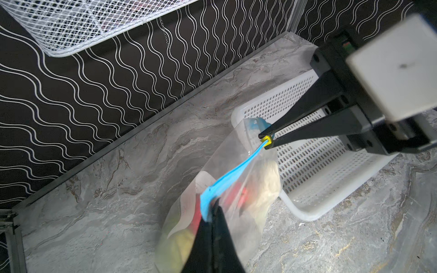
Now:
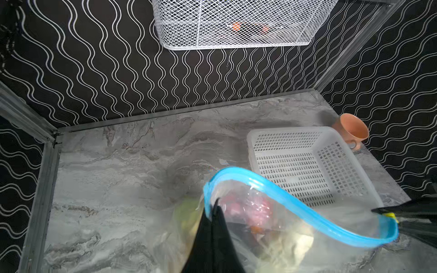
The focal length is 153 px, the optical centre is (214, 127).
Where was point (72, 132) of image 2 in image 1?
[29, 205]
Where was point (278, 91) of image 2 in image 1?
[250, 50]
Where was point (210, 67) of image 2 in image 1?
[159, 56]
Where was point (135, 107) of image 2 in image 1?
[93, 141]
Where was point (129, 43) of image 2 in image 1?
[29, 71]
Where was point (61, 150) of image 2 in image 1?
[22, 233]
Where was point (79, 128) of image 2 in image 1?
[37, 196]
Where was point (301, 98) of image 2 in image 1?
[277, 47]
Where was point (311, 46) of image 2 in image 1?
out of view
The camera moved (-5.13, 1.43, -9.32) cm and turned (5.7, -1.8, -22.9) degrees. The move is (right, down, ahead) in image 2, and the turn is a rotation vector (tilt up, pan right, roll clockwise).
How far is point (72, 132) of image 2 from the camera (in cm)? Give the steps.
In image 1: (29, 205)
Lens distortion: small, but non-square pixels can throw off triangulation
Depth by eye ≈ 48.5 cm
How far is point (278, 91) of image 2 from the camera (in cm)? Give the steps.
In image 1: (250, 50)
Lens distortion: small, but non-square pixels can throw off triangulation
Depth by eye ≈ 78.4 cm
